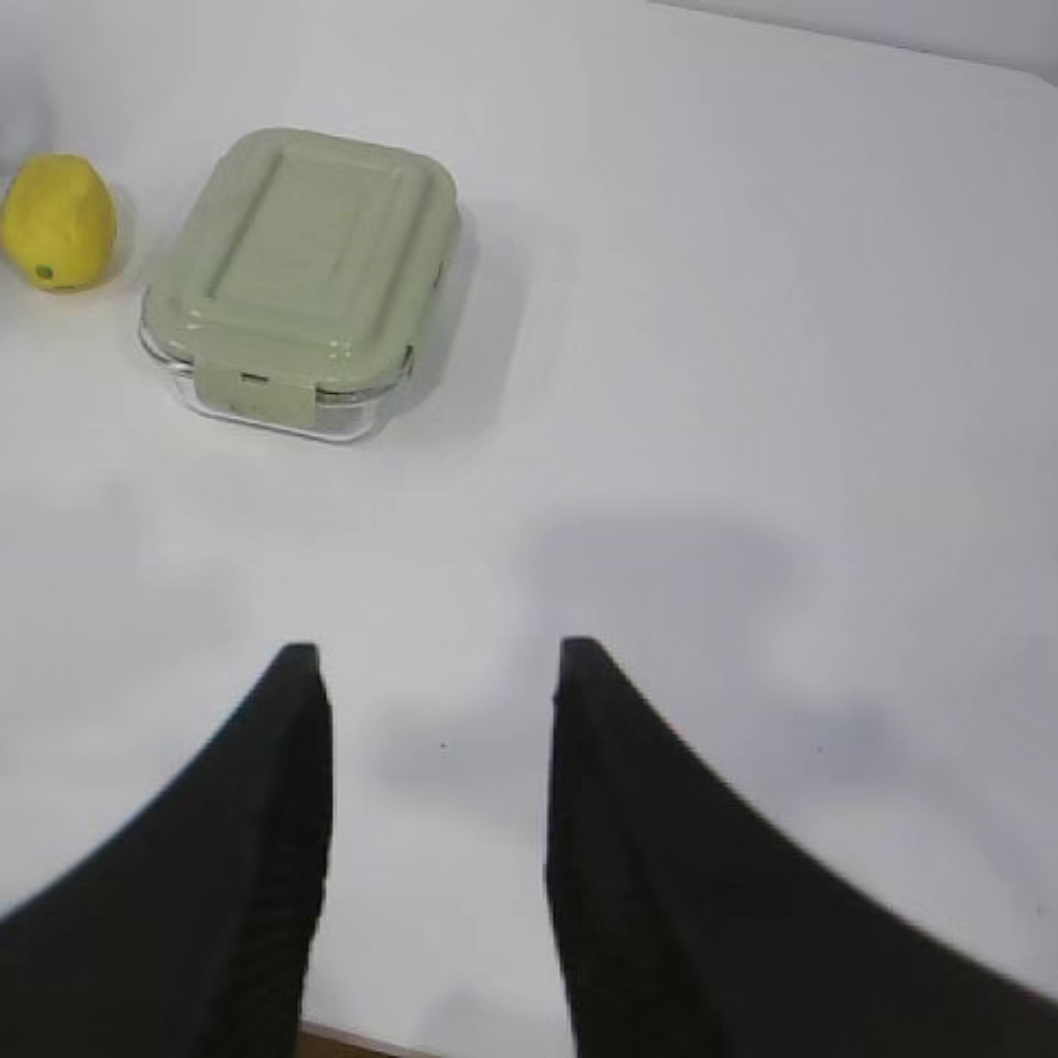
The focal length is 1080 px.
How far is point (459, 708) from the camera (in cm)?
37.3
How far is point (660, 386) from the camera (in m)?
0.466
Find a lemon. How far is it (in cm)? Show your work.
Position in the image: (56, 230)
Opposite edges: (57, 155), (57, 289)
Size in pixels = 289 - 155 = 134 px
True size ≈ 5.5 cm
Distance = focal length × true size / size in pixels = 1080 × 5.5 / 134 = 44.3 cm
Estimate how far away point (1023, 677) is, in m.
0.395
